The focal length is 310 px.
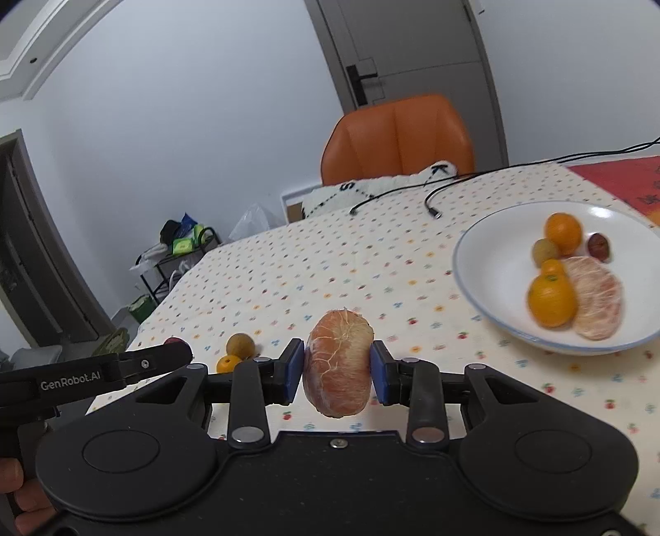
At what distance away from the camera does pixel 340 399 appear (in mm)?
120

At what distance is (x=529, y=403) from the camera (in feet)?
0.201

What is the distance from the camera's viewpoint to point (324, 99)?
148.6 centimetres

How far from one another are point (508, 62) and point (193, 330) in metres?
1.663

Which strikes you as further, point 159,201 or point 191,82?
point 159,201

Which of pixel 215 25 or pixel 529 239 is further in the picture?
pixel 215 25

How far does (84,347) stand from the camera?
2139 mm

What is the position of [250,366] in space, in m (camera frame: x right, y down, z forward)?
(-0.028, 0.030, 0.092)

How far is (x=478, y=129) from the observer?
149.9 cm

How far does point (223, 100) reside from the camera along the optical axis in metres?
1.488

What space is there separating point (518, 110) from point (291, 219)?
1398mm

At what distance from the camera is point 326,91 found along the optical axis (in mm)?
1465

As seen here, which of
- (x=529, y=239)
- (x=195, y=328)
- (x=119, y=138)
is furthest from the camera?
(x=119, y=138)

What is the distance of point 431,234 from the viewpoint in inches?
14.41

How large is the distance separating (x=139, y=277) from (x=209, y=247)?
2.085ft

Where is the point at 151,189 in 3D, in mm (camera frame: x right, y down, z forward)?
(-1275, -566, 1764)

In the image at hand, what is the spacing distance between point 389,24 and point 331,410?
1.788 metres

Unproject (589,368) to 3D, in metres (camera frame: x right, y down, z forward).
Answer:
(0.164, 0.064, 0.146)

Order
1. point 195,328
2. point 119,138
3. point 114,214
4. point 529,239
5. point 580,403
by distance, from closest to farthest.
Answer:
point 580,403 → point 529,239 → point 195,328 → point 119,138 → point 114,214

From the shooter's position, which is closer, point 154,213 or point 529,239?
point 529,239

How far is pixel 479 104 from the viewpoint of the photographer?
1.423 m

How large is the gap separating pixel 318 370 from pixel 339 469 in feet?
0.250

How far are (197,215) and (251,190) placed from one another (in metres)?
0.430
